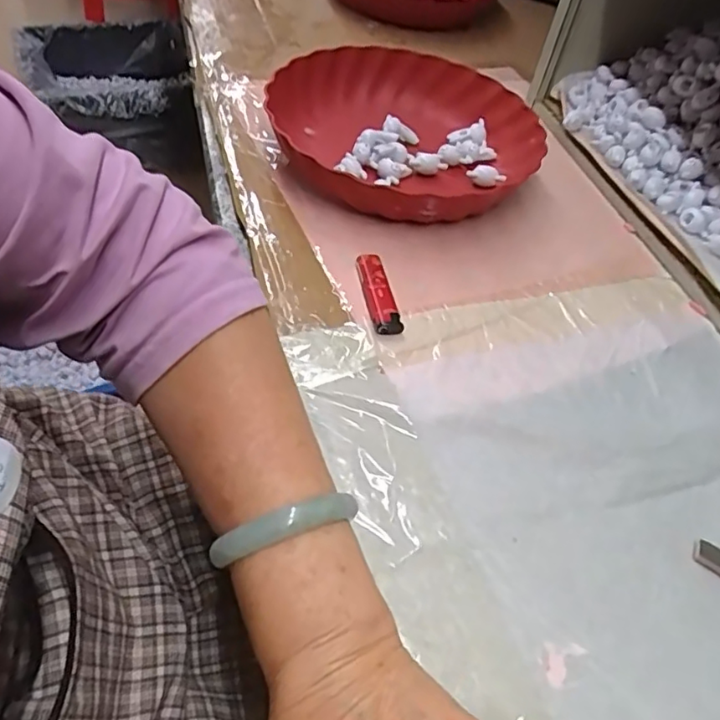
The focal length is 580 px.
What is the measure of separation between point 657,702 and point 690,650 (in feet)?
0.114

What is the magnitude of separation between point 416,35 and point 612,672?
2.589ft

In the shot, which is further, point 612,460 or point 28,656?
point 612,460

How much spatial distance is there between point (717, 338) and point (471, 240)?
0.207m

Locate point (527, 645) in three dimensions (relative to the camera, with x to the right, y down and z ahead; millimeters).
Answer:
(80, 136, 275)

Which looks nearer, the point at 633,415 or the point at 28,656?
the point at 28,656

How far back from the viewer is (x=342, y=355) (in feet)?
1.245

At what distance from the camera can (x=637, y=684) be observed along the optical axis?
27.5 cm

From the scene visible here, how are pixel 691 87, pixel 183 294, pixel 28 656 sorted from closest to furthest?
pixel 183 294
pixel 28 656
pixel 691 87

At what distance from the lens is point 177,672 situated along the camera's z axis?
0.348 metres

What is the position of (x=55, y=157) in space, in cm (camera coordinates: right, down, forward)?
(-12.4, -8.2, 23.5)

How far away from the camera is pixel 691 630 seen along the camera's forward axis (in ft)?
0.973

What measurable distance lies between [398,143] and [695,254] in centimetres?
27.6

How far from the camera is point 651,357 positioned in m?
0.425

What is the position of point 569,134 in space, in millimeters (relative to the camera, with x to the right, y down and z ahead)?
(222, -239, 611)

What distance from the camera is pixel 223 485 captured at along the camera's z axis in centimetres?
24.5

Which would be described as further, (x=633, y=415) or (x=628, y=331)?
(x=628, y=331)

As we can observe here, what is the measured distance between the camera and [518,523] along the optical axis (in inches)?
12.43

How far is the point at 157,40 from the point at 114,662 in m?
2.195

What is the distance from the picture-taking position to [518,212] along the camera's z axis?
20.97 inches

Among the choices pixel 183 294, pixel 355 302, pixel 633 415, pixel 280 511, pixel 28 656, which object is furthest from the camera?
pixel 355 302

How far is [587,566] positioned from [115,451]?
0.315m

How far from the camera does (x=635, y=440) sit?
0.364 metres
